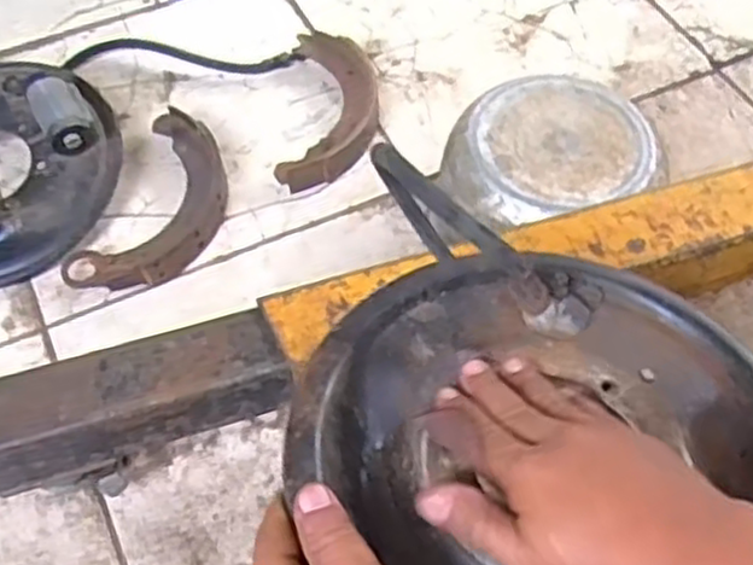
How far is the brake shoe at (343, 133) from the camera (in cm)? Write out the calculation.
Edge pixels: (321, 31), (293, 193)
True size across the line of sight ≈ 18.2 cm
Size in the image = √((321 − 293)² + (193 − 31)²) = 164 px
Focal length ≈ 880 px
Distance = focal length × true size / size in the image = 880 × 18.2 / 164 = 97.7 cm
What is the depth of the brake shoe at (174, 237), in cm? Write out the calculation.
Edge pixels: (186, 113), (73, 288)
True size across the line of sight ≈ 21.5 cm
Size in the image = √((186 − 73)² + (288 − 113)²) = 208 px
Distance = focal length × true size / size in the image = 880 × 21.5 / 208 = 91.0 cm
